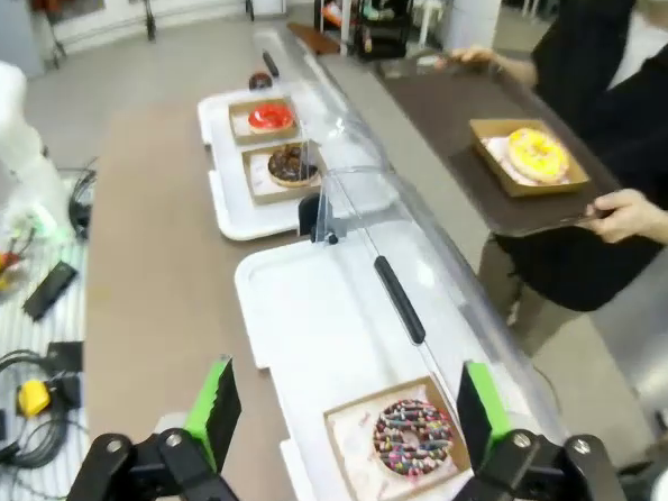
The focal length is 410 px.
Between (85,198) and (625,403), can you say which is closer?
(85,198)

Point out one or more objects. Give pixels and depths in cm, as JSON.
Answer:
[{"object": "yellow donut", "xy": [537, 152], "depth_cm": 50.2}, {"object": "sprinkled donut", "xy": [419, 435], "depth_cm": 42.6}]

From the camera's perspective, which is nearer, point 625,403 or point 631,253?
point 631,253

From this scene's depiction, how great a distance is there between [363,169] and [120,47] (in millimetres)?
3804

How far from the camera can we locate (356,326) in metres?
0.55

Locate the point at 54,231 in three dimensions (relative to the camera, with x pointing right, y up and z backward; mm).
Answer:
(-660, 46, -805)

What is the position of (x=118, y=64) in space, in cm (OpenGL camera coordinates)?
(-183.9, 160.0, -289.7)

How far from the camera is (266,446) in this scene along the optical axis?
1.473 feet

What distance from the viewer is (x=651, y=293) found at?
1.68m

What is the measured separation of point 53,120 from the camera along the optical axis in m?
2.39

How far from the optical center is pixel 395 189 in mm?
499

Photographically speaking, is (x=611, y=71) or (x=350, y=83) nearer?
(x=611, y=71)

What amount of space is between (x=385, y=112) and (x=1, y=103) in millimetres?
2241

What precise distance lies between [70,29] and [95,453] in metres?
4.46

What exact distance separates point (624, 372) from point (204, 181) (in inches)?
70.52

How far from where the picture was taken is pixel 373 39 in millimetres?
2880

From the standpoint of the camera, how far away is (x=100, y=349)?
0.51m

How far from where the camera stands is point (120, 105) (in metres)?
2.46
